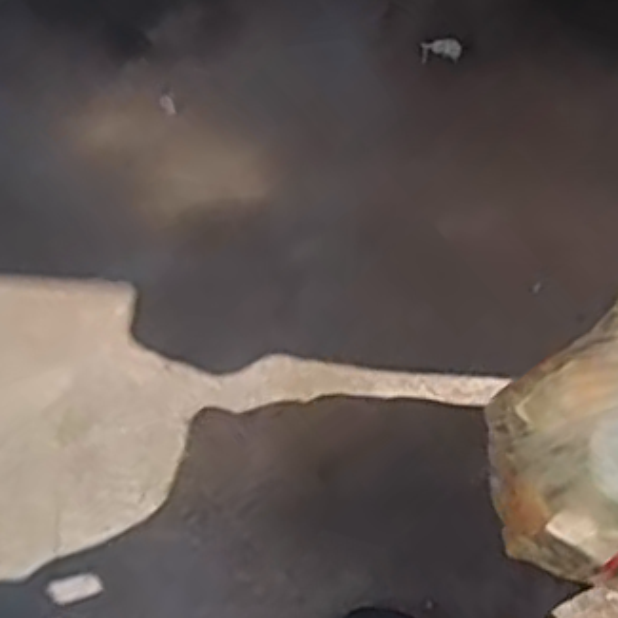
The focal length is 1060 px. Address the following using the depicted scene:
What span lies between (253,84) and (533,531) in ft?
2.90

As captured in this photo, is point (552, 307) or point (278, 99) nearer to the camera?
point (552, 307)

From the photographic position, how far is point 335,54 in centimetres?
175.6

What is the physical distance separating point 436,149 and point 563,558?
79.9 cm

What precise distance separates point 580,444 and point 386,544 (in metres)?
0.44

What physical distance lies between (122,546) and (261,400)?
0.898 ft

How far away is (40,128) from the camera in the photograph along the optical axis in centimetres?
168.4

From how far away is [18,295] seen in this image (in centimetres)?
160.5

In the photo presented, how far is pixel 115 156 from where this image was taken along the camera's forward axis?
167.2cm

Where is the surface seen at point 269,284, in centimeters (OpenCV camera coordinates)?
(-6.0, -3.9, 162.6)

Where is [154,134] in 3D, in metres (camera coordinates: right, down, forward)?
(-0.243, -0.278, 1.679)

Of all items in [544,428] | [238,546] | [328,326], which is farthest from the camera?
[328,326]

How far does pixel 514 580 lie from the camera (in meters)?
1.45

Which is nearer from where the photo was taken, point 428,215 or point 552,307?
point 552,307

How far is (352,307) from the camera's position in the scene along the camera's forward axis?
1.65 metres

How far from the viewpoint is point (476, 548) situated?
58.71 inches

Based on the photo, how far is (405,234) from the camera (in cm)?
174.5

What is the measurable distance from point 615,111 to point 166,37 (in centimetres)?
75.2

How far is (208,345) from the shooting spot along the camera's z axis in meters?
1.61

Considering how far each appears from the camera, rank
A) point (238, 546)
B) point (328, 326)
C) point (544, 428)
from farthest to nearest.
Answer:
point (328, 326) > point (238, 546) > point (544, 428)

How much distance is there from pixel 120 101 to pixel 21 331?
40.0 cm

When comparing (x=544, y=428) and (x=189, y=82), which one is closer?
(x=544, y=428)

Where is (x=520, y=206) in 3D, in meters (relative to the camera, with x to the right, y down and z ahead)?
(0.351, -0.172, 1.749)
